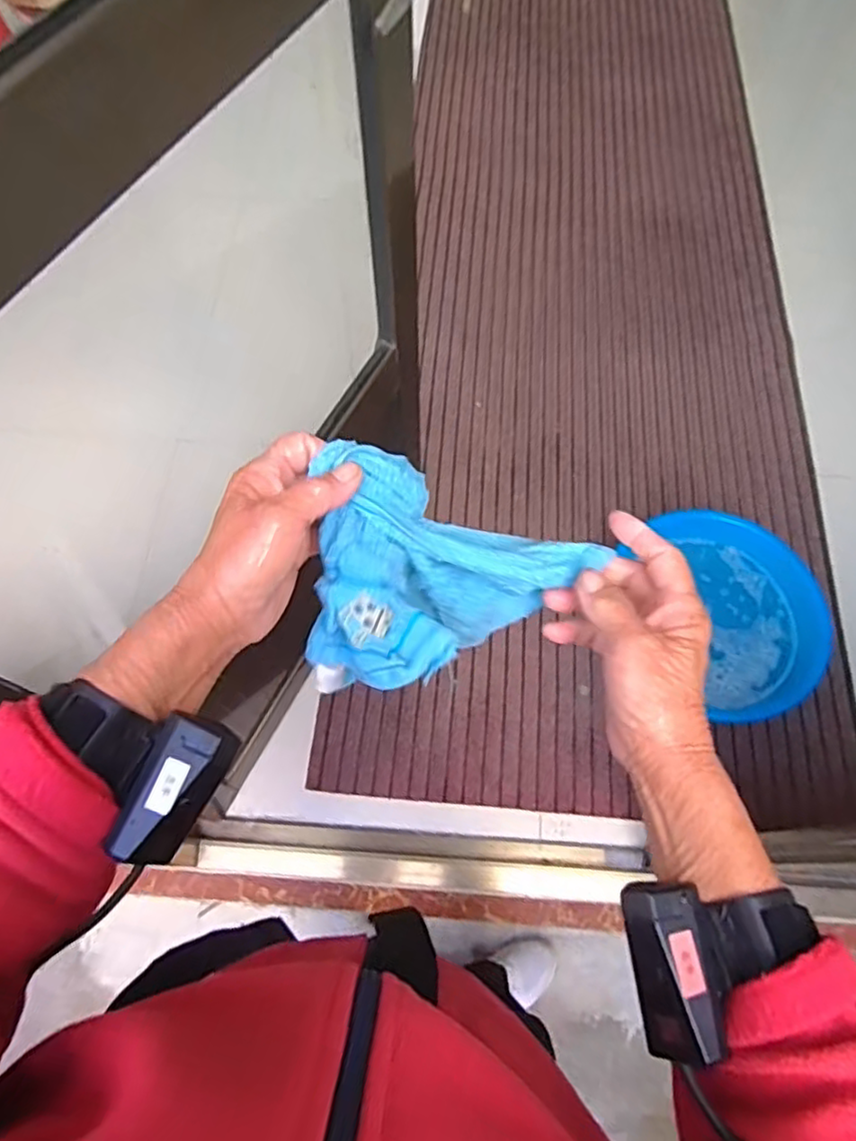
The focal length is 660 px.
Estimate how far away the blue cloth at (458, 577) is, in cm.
39.6
